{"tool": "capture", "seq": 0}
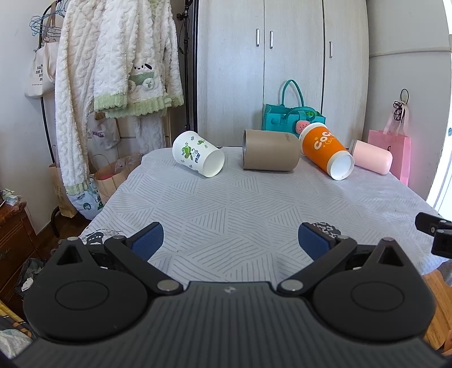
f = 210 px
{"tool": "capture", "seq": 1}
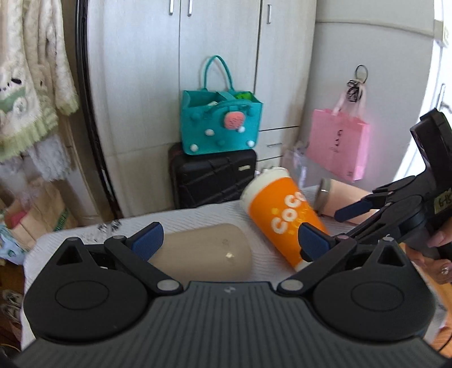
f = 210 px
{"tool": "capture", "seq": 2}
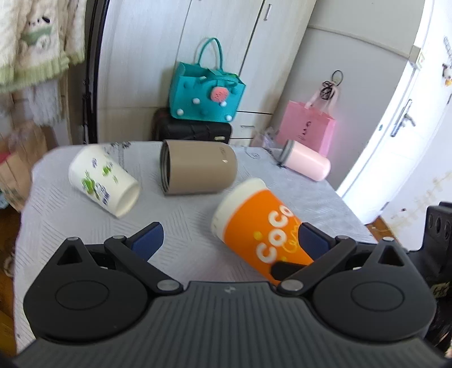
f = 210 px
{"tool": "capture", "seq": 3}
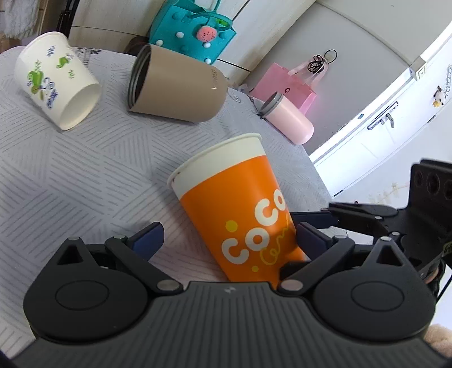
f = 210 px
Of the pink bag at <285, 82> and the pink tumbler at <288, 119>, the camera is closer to the pink tumbler.
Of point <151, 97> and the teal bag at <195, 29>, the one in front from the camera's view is point <151, 97>.
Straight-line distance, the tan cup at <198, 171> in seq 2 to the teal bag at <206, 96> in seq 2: 61.4 centimetres.
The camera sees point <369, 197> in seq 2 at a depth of 117.3 centimetres.
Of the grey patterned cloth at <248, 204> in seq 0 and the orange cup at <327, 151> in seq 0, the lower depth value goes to the grey patterned cloth.
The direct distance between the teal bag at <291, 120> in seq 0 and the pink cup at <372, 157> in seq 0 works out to 52.6 centimetres.
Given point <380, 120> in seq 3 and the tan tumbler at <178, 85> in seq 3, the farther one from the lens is point <380, 120> in seq 3.
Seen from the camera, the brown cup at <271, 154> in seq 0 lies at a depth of 37.3 centimetres.
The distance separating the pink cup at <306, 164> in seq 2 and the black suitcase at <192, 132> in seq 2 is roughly 55.3 centimetres.
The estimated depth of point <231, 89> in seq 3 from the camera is 41.1 centimetres.
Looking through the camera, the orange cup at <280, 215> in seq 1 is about 25.3 centimetres away.
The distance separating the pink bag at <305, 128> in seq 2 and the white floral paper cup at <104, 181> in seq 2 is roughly 100.8 centimetres.
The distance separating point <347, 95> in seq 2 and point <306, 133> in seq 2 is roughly 29.9 centimetres.
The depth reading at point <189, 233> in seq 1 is 20.7 centimetres.
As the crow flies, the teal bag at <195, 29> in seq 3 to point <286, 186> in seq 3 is 65.0 centimetres.
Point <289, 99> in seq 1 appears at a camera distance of 103.9 centimetres.
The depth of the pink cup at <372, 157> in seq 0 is 41.4 centimetres.
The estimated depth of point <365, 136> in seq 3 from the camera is 93.5 centimetres.
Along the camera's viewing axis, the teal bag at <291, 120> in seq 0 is 89.7 centimetres out.
